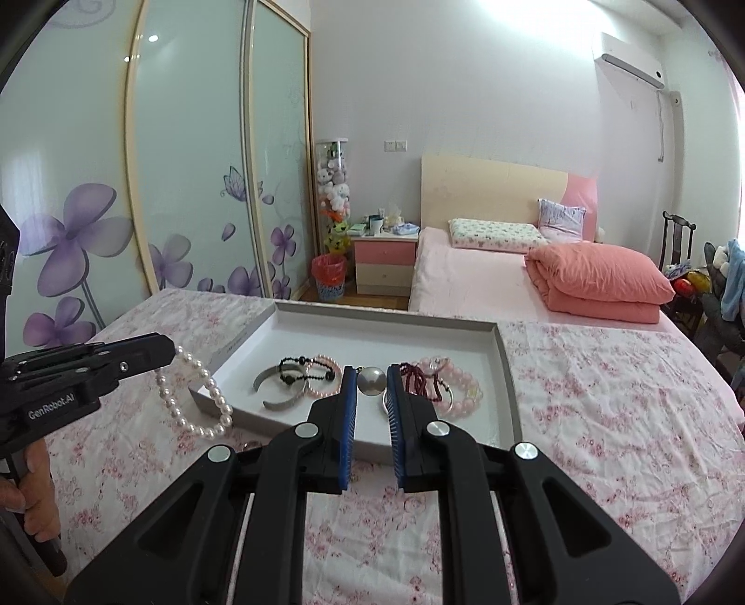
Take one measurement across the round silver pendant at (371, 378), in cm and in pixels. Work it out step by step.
Physical size ≈ 1.4 cm
Endpoints: (371, 366), (371, 396)
Size in pixels = 396 − 366 = 30 px
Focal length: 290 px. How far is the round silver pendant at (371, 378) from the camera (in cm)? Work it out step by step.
Distance from the camera = focal length × physical size ÷ size in pixels = 290 × 1.4 ÷ 30 = 13.5 cm
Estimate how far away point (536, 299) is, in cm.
112.5
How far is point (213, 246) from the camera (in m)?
1.234
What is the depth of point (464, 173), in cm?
189.7
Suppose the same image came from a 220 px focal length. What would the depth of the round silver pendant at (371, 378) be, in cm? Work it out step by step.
Distance from the camera = focal length × physical size ÷ size in pixels = 220 × 1.4 ÷ 30 = 10.3 cm
